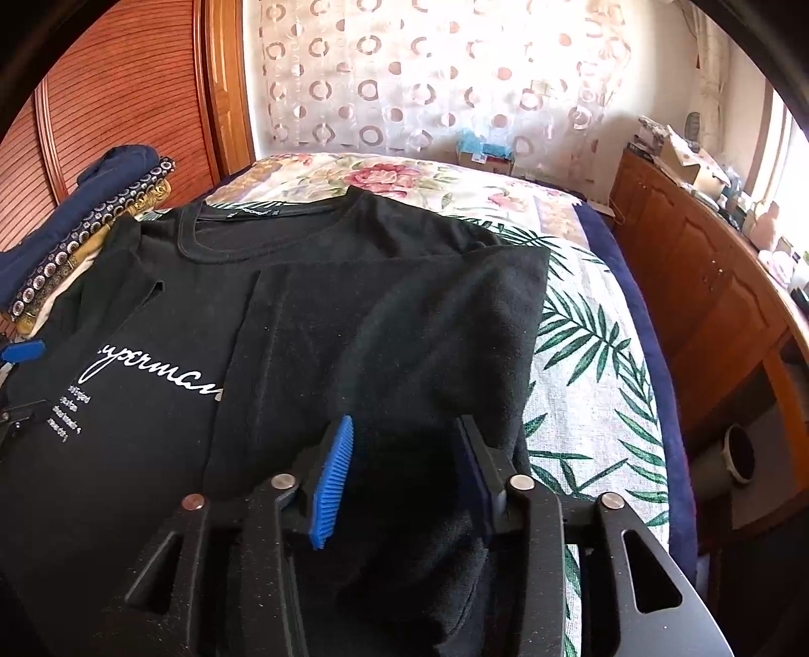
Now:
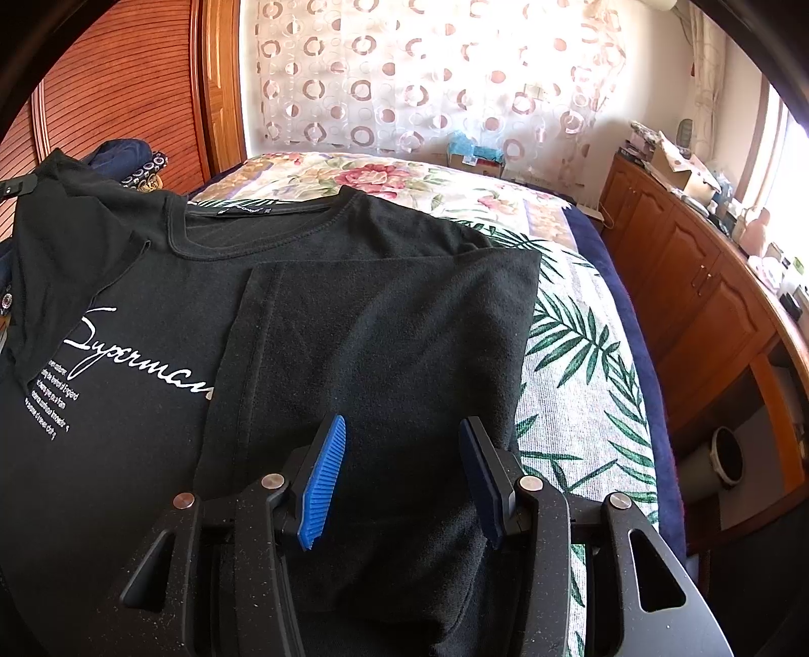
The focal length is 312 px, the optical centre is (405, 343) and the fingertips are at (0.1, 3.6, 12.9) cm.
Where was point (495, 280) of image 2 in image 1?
[503, 278]
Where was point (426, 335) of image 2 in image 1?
[434, 334]
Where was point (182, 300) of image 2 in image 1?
[192, 304]
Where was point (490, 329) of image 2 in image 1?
[498, 327]
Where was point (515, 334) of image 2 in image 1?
[524, 332]
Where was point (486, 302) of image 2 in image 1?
[494, 301]
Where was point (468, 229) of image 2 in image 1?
[477, 227]
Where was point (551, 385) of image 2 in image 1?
[561, 384]
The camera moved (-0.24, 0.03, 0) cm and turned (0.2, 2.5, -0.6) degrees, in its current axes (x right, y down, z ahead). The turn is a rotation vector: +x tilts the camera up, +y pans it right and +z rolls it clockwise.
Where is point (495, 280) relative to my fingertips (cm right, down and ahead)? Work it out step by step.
In image 1: (503, 278)
Lens distortion: small
With the camera's turn undone = (503, 278) rotated by (-0.2, -2.5, 0.6) degrees = (489, 281)
Disparity in x = 489 − 495 = -6 px, too small to triangulate
Depth by eye ≈ 16.9 cm
Right of the camera ≈ 5.1 cm
Down from the camera ≈ -3.6 cm
From the fingertips = (right, down, depth) − fingertips = (5.1, -3.6, 16.9) − (0.1, 3.6, 12.9) = (5.0, -7.2, 4.0) cm
If I closed now, would that point be between the fingertips? no
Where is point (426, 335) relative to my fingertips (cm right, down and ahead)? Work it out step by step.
In image 1: (434, 334)
Lens distortion: small
With the camera's turn undone = (434, 334) rotated by (-0.2, -2.5, 0.6) degrees = (420, 335)
Disparity in x = 420 − 426 = -6 px, too small to triangulate
Depth by eye ≈ 14.6 cm
Right of the camera = (x − centre x) × depth / focal length = (426 − 405) × 14.6 / 312 = 1.0 cm
Down from the camera = (y − centre y) × depth / focal length = (335 − 343) × 14.6 / 312 = -0.4 cm
From the fingertips = (right, down, depth) − fingertips = (1.0, -0.4, 14.6) − (0.1, 3.6, 12.9) = (0.9, -4.0, 1.7) cm
If I closed now, would that point be between the fingertips? no
